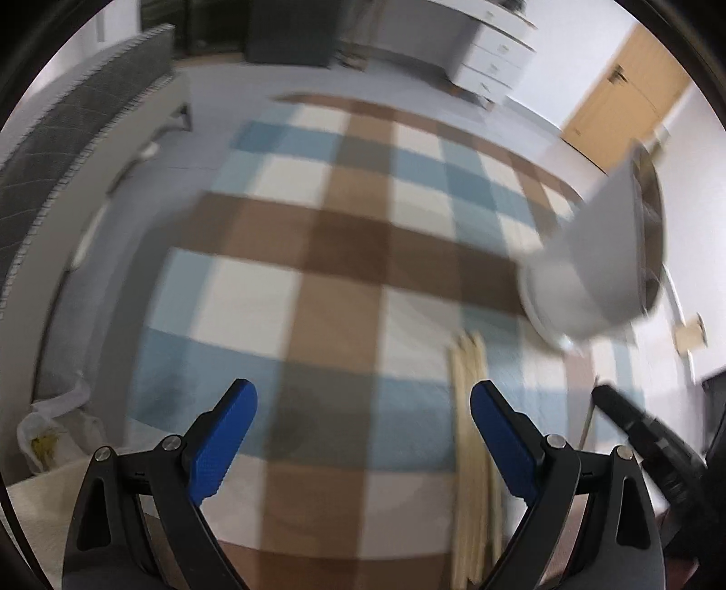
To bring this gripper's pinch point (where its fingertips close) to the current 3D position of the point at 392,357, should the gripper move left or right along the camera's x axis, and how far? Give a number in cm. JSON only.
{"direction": "right", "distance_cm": 2.1}

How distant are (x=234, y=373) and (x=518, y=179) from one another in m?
0.422

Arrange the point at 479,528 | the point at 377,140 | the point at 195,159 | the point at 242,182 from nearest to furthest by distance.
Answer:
the point at 479,528, the point at 242,182, the point at 377,140, the point at 195,159

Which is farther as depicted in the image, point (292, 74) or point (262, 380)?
point (292, 74)

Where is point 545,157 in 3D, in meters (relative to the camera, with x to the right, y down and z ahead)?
(1.135, -0.941, 1.271)

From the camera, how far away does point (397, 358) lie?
18.7 centimetres

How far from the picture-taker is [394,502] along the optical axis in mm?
147

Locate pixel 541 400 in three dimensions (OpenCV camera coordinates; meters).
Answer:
(0.156, 0.079, 0.198)

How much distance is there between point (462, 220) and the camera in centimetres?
25.7

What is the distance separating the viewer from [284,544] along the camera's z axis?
4.78 inches

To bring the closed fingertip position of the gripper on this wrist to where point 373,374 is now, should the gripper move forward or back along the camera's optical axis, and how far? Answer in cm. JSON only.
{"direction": "forward", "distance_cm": 4.8}

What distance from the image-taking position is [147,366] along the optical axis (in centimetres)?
14.4

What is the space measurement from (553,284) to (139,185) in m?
0.984

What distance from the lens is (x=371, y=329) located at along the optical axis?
0.191 metres

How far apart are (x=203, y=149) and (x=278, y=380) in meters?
0.890

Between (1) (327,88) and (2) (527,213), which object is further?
(1) (327,88)

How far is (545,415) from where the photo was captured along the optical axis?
0.193 metres

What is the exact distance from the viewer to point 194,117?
2.460ft

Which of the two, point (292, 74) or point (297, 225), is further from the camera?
point (292, 74)

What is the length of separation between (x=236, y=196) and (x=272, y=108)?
0.175m

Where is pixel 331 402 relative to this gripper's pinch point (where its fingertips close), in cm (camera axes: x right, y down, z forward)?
(-1.9, 2.2, 3.5)

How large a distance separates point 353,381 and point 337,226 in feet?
0.400

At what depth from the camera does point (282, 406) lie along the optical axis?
0.158 m

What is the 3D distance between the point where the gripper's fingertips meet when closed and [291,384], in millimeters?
56

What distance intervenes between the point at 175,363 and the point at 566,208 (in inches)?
21.13

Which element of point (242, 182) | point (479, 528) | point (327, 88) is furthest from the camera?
point (327, 88)

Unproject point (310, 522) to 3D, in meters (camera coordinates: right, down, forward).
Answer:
(-0.031, 0.129, 0.132)
